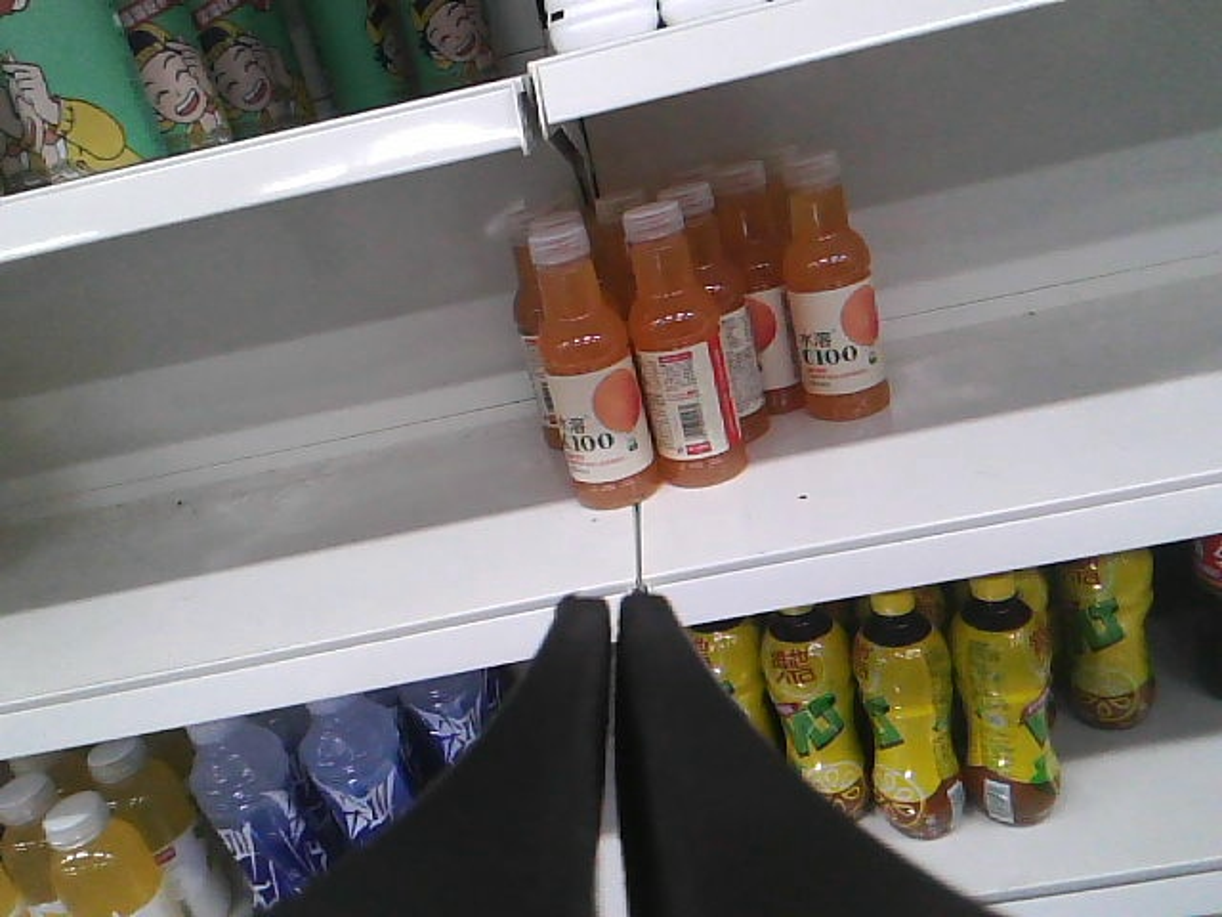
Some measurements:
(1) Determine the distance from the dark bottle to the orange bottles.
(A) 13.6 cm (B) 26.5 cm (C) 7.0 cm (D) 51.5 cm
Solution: (D)
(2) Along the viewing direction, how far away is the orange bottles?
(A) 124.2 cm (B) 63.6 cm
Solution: (B)
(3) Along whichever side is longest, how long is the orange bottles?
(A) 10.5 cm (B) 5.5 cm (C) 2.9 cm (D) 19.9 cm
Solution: (D)
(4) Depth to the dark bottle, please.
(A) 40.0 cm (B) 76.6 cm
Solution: (B)
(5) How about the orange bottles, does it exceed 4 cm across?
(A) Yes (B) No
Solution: (A)
